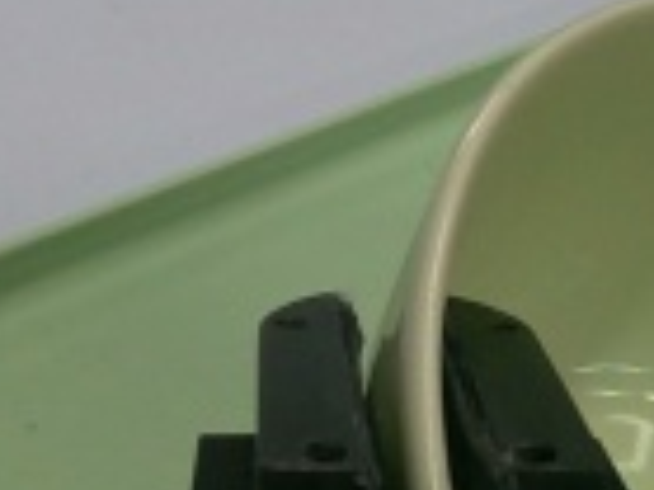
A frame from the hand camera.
> Which of pixel (x=298, y=233) or pixel (x=411, y=16) is the shorter distance from the camera? Return JSON.
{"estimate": "pixel (x=298, y=233)"}
> Pixel (x=336, y=369) and pixel (x=21, y=35): which is further from the camera? Return JSON.
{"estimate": "pixel (x=21, y=35)"}
> How far is pixel (x=646, y=445) from where the picture was taken, in centimetres? Return JSON.
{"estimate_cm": 17.5}
> Please report the distance between the lens and pixel (x=421, y=388). (in centimetres) Return JSON.
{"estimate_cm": 8.6}
> What's the straight distance from pixel (x=421, y=388) over to pixel (x=646, y=445), in centimetres? Return JSON.
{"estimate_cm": 10.3}
> What distance separates pixel (x=58, y=106) from the camera, in centimetres? Return JSON.
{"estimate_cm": 25.3}
> Estimate the real-world distance between pixel (x=411, y=16) and pixel (x=336, y=369). (in centimetres) Return JSON.
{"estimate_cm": 22.9}
